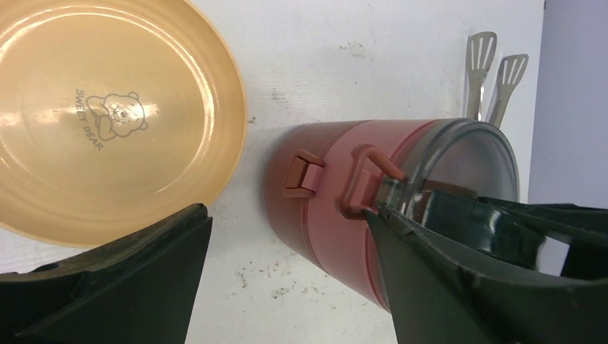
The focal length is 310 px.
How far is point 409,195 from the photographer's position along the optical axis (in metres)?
0.170

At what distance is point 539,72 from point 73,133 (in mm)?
862

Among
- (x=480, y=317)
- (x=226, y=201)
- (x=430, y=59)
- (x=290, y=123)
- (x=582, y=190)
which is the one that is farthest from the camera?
(x=582, y=190)

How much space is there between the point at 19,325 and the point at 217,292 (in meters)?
0.274

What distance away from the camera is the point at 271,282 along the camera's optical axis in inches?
13.51

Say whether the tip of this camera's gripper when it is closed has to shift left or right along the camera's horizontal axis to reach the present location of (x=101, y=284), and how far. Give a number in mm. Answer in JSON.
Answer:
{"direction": "left", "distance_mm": 40}

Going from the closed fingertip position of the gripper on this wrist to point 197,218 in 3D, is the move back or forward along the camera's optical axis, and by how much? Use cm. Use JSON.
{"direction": "back", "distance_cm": 2.0}

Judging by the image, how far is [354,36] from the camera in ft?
1.185

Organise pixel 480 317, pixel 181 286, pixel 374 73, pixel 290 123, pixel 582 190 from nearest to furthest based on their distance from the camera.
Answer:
pixel 480 317 → pixel 181 286 → pixel 290 123 → pixel 374 73 → pixel 582 190

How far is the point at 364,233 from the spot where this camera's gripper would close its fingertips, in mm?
56

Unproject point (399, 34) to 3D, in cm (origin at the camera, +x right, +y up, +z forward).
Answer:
(12.7, 18.4, 40.1)

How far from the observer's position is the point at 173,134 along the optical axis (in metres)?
0.262

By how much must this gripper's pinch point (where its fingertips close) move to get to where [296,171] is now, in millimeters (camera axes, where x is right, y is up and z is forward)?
(1, 20, 91)

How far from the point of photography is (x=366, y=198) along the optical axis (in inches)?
7.27

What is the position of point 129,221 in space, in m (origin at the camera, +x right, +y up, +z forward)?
(-0.140, -0.037, 0.249)

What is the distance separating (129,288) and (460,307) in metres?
0.081

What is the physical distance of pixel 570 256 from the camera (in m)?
0.191

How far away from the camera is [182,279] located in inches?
4.49

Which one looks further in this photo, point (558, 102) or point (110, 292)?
point (558, 102)

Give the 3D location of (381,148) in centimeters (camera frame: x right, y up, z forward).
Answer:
(5.0, 1.7, 19.9)

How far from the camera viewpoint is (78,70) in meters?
0.220

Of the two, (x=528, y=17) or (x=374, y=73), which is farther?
(x=528, y=17)

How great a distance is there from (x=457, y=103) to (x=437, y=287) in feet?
1.601

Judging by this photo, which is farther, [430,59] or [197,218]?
[430,59]

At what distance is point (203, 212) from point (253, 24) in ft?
0.731

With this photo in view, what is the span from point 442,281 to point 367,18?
365mm

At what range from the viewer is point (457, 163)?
0.194 metres
